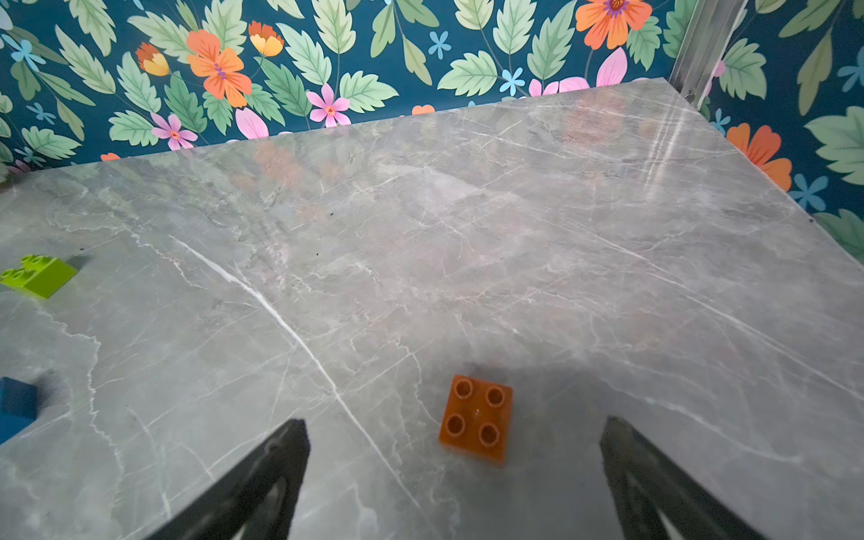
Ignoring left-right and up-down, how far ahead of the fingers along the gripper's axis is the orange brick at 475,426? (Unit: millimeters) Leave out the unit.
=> 36
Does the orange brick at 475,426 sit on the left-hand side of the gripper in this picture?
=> no
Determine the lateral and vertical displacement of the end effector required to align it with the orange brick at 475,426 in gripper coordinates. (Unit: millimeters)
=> right by 13, then down by 44
